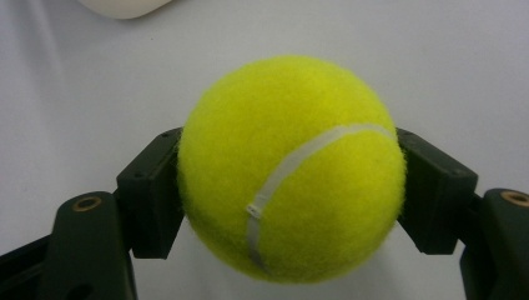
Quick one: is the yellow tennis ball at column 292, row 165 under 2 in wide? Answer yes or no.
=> no
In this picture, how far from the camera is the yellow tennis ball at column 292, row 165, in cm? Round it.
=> about 6 cm
